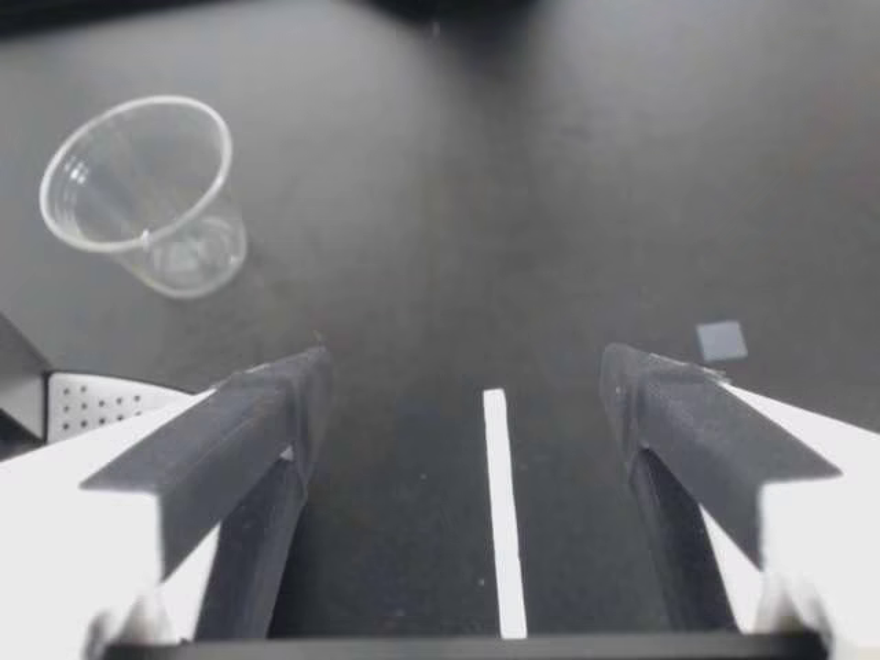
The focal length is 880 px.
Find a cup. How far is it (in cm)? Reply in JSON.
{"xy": [145, 193], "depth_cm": 46.5}
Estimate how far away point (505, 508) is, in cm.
37.0
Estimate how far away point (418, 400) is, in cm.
40.1
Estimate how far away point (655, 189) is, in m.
0.44
